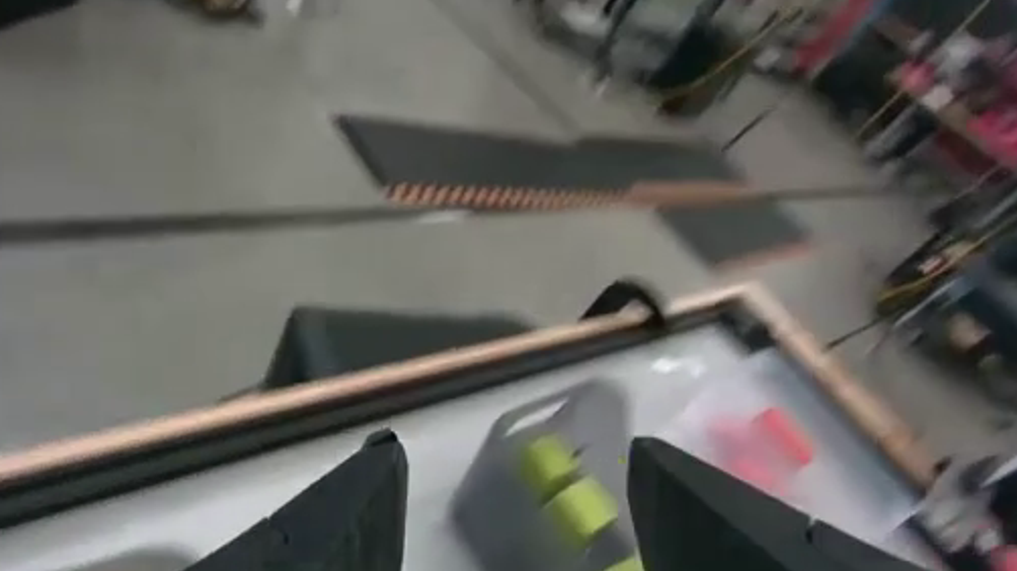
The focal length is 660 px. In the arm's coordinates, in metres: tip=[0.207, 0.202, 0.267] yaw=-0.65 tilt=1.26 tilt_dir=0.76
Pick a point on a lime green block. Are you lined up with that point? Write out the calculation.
Lime green block: pixel (580, 511)
Going straight down, the gripper lands: below the image
Offset right in the image ≈ 0.157 m
Offset up in the image ≈ 0.165 m
Image right, in the arm's axes = (cos(yaw), sin(yaw)) = (cos(-0.65), sin(-0.65)) = (0.796, -0.605)
Image up, in the arm's axes = (-sin(yaw), cos(yaw)) = (0.605, 0.796)
Move = offset right × image right + offset up × image up = 0.157 × (0.796, -0.605) + 0.165 × (0.605, 0.796) = (0.225, 0.036) m
New position = tip + move = (0.207, 0.202) + (0.225, 0.036) = (0.432, 0.238) m
Length of the move = √(0.225² + 0.036²) = 0.228 m
Lined up (within 0.02 m)? 0.228 ≥ 0.02, so no
